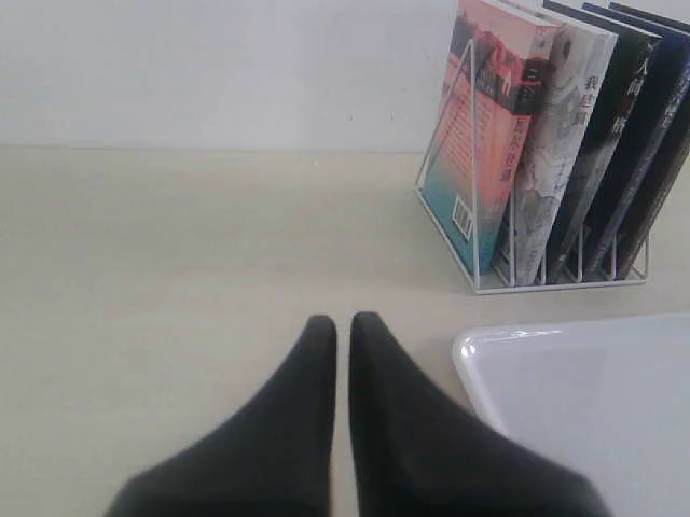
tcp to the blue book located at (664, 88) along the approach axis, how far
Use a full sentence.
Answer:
To be level with the blue book located at (664, 88), the gripper must still advance 29.5 centimeters.
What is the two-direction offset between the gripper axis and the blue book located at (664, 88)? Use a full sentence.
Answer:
Aligning the claw with the blue book located at (664, 88) in the gripper's frame takes 22.9 centimeters to the right and 3.5 centimeters up.
